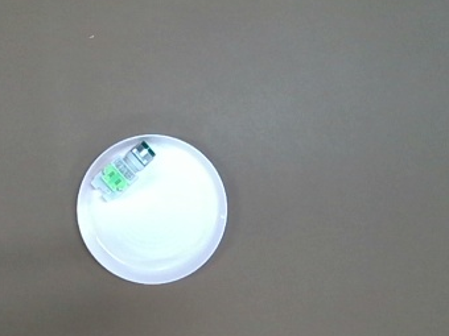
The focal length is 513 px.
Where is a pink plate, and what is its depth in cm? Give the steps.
Position in the image: (175, 244)
Opposite edges: (77, 209), (227, 209)
Apparent size = 227 - 77 = 150 px
True size: about 18.6 cm
Distance from the camera = focal length * true size / apparent size = 513 * 18.6 / 150 = 63.6 cm
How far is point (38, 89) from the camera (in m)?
0.632
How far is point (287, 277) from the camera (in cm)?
65.2
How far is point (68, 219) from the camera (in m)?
0.647
